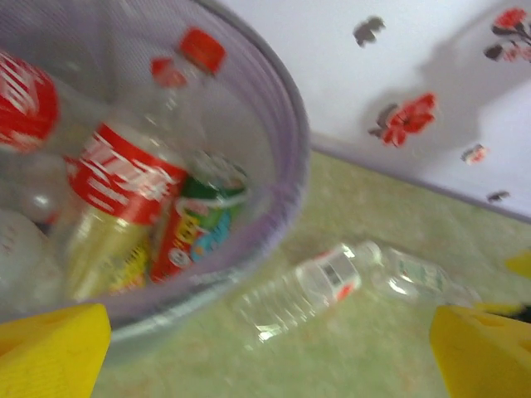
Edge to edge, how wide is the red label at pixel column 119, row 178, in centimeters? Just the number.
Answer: 5.9
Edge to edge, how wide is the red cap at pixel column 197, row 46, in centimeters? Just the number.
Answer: 1.9
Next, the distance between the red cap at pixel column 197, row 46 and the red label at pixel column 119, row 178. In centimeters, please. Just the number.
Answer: 9.7
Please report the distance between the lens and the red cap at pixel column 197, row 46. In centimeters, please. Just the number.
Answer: 20.4
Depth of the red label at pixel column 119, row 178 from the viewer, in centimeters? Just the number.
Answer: 20.1
